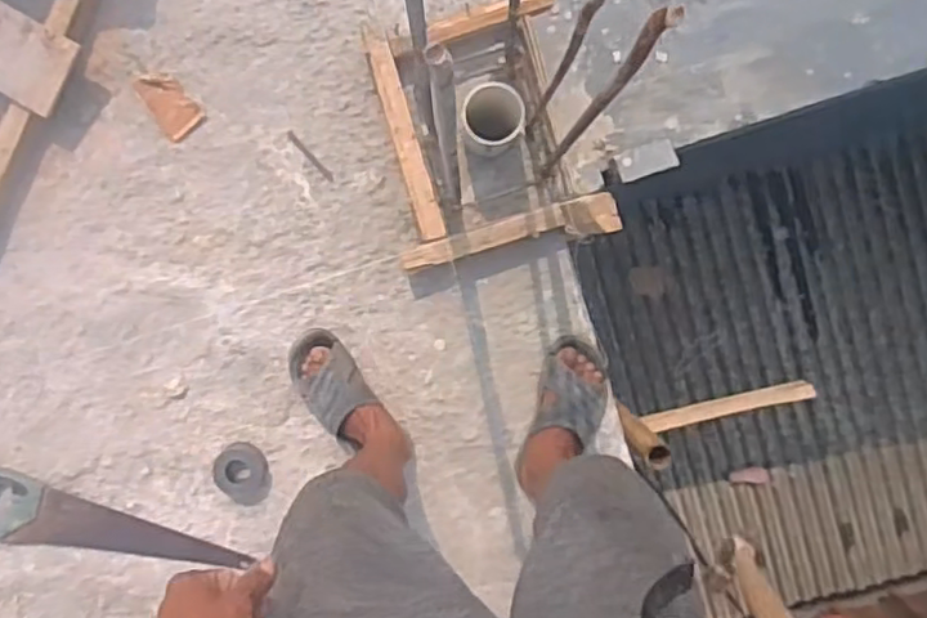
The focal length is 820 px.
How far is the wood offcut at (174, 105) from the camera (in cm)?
140.6
